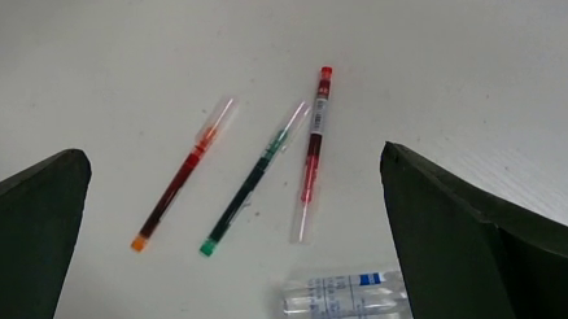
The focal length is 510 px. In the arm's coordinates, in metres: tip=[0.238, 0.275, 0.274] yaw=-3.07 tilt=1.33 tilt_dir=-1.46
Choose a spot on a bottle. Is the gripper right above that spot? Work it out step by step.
Bottle: pixel (354, 301)
Spot straight below the gripper: (310, 267)
Error right in the picture ≈ 0.029 m
Error up in the picture ≈ -0.026 m
Picture right, in the arm's axes = (cos(yaw), sin(yaw)) = (cos(-3.07), sin(-3.07)) = (-0.997, -0.072)
Picture up, in the arm's axes = (-sin(yaw), cos(yaw)) = (0.072, -0.997)
Move = error right × picture right + error up × picture up = 0.029 × (-0.997, -0.072) + (-0.026) × (0.072, -0.997) = (-0.031, 0.024) m
New position = tip + move = (0.238, 0.275) + (-0.031, 0.024) = (0.207, 0.299) m
Length of the move = √((-0.031)² + 0.024²) = 0.039 m
Lined up (within 0.02 m)? 0.039 ≥ 0.02, so no
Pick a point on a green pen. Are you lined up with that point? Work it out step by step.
Green pen: pixel (288, 130)
Spot straight below the gripper: (310, 267)
Error right in the picture ≈ -0.011 m
Error up in the picture ≈ 0.104 m
Picture right, in the arm's axes = (cos(yaw), sin(yaw)) = (cos(-3.07), sin(-3.07)) = (-0.997, -0.072)
Picture up, in the arm's axes = (-sin(yaw), cos(yaw)) = (0.072, -0.997)
Move = error right × picture right + error up × picture up = -0.011 × (-0.997, -0.072) + 0.104 × (0.072, -0.997) = (0.018, -0.103) m
New position = tip + move = (0.238, 0.275) + (0.018, -0.103) = (0.256, 0.172) m
Length of the move = √(0.018² + (-0.103)²) = 0.105 m
Lined up (within 0.02 m)? 0.105 ≥ 0.02, so no
